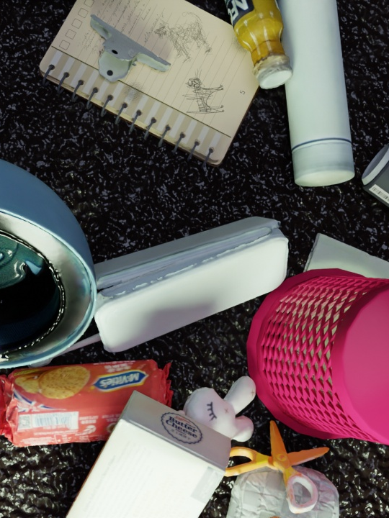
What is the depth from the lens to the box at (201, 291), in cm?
67.9
